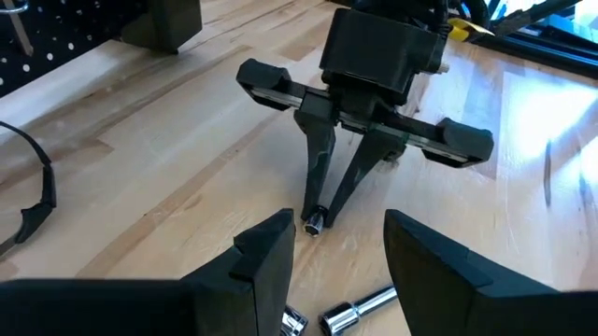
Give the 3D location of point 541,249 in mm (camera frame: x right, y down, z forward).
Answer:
(191, 63, 238)

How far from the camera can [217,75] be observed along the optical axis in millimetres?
360

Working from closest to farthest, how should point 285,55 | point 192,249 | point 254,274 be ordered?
point 254,274 < point 192,249 < point 285,55

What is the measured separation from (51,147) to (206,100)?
5.56 inches

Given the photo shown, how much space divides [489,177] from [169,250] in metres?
0.29

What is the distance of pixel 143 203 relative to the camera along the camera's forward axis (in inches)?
8.69

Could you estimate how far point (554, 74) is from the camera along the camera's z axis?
486 millimetres

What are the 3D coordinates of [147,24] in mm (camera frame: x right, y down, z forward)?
(-169, -160, 328)

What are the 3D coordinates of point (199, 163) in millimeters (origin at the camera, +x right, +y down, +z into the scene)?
(-86, -6, 256)

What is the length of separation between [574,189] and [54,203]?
0.44m

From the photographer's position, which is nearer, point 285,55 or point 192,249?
point 192,249

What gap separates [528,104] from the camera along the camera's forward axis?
0.41 m

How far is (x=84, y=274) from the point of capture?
18.0 centimetres

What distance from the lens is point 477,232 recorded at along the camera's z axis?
9.53 inches

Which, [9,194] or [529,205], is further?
[529,205]

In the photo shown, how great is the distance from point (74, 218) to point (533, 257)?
0.34 metres

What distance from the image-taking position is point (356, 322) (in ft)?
0.58

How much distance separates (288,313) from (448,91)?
364 millimetres

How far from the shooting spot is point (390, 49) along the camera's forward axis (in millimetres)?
168

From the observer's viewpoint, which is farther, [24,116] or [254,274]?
[24,116]

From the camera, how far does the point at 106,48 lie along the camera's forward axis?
375 mm

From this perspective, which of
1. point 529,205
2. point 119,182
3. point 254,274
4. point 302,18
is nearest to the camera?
point 254,274

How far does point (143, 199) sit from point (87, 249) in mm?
48
